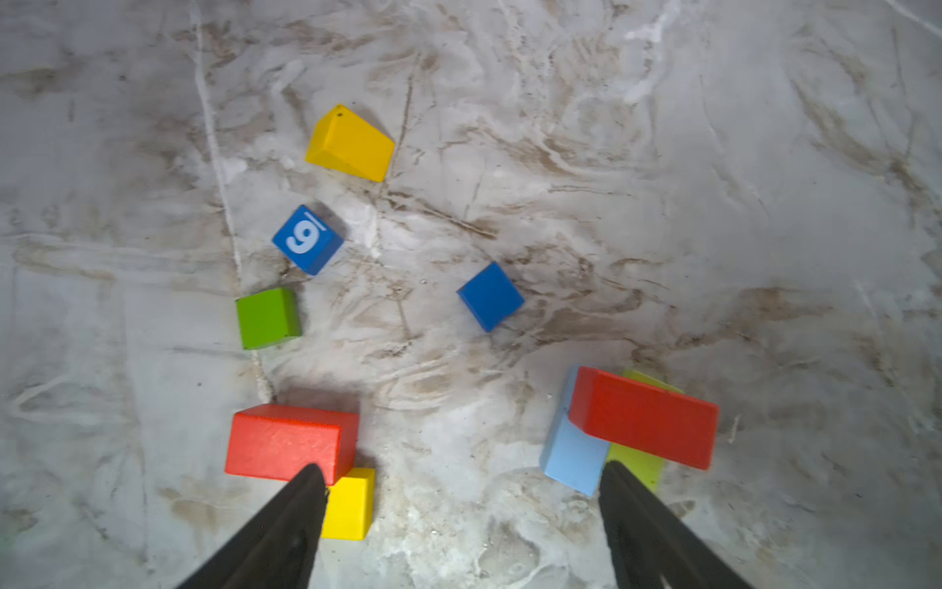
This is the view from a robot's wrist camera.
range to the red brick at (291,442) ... 17.6 centimetres
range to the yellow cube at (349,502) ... 18.5 centimetres
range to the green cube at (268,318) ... 20.0 centimetres
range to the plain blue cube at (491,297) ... 19.7 centimetres
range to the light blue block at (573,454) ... 18.4 centimetres
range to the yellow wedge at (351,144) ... 20.8 centimetres
